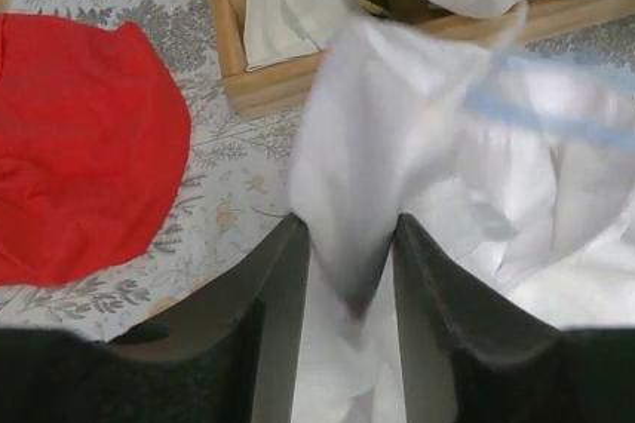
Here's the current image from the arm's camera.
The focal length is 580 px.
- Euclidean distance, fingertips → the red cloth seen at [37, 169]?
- 42.6 cm
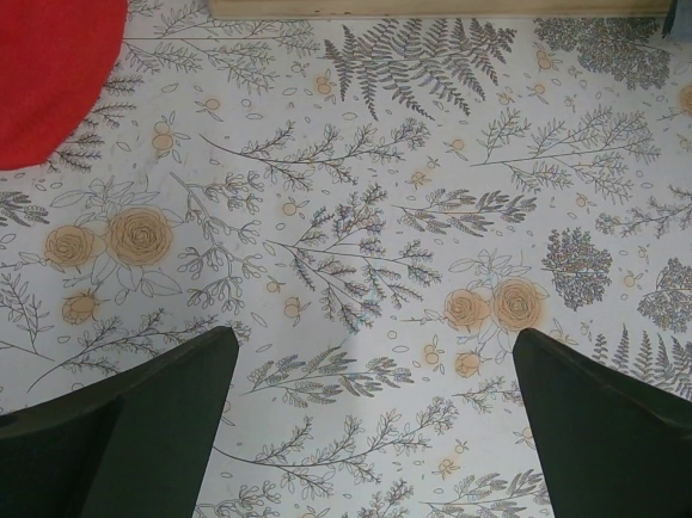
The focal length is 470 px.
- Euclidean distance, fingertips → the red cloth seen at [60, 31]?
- 28.6 cm
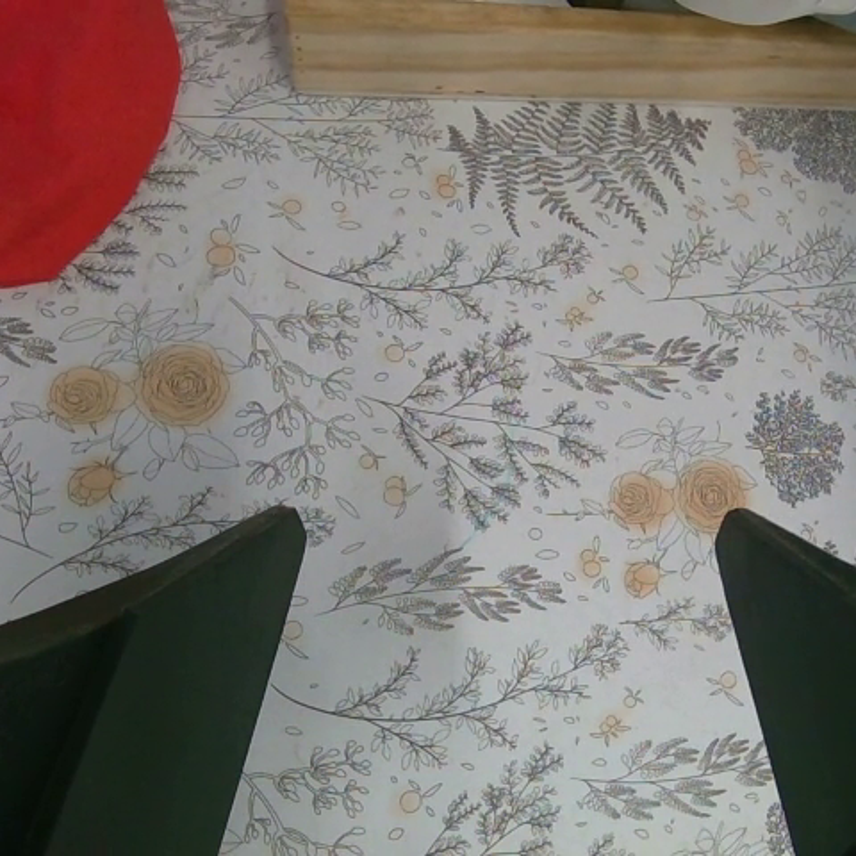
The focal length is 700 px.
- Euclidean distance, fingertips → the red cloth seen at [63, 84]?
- 30.3 cm
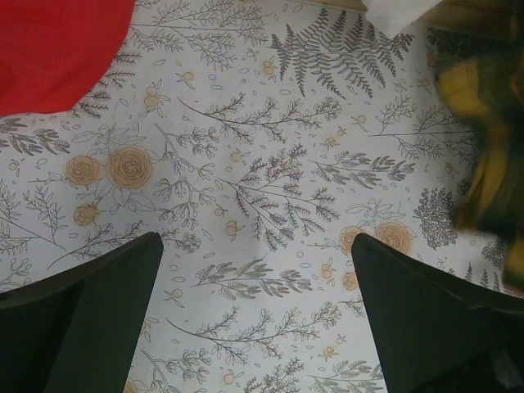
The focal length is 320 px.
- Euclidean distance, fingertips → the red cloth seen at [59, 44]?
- 24.9 cm
